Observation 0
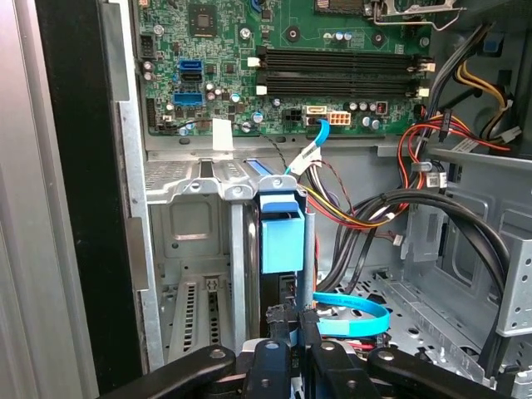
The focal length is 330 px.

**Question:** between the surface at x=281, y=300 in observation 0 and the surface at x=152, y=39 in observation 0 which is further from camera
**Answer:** The surface at x=152, y=39 in observation 0 is more distant.

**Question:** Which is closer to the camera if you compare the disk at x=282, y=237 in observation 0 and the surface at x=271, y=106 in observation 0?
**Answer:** Pretty sure it's the disk at x=282, y=237 in observation 0.

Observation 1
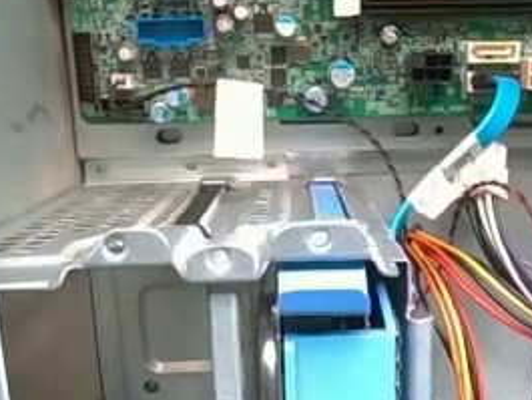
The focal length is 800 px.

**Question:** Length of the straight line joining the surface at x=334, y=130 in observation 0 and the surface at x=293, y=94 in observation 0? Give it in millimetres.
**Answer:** Close to 51 mm.

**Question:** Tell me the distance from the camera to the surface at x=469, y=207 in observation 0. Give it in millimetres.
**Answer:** Maybe 258 mm.

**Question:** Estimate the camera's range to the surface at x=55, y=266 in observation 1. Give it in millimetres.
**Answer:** Depth: 152 mm.

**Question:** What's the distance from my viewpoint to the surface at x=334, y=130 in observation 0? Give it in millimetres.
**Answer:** Estimated at 297 mm.

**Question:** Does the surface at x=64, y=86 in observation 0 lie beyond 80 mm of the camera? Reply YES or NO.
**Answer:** YES

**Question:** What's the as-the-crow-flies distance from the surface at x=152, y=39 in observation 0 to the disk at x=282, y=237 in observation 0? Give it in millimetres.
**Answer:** About 195 mm.

